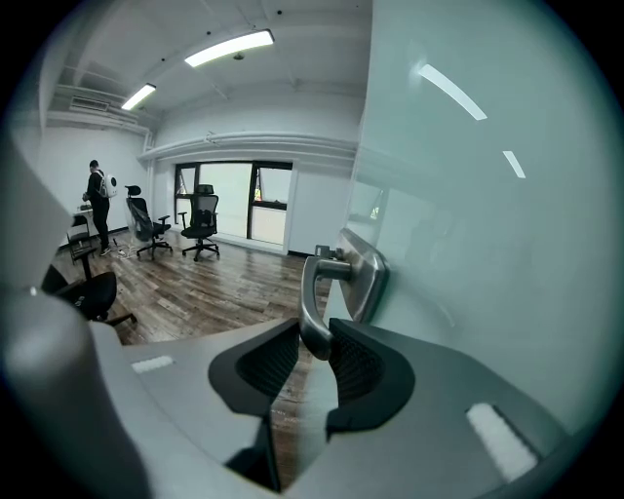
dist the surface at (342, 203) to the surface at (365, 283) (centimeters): 241
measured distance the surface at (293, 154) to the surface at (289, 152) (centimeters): 9
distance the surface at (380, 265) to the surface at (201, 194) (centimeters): 284
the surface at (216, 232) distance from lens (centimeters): 213
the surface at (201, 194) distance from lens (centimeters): 202
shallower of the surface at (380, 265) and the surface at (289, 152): surface at (380, 265)
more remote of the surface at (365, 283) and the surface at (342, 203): surface at (342, 203)
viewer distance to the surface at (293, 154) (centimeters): 220
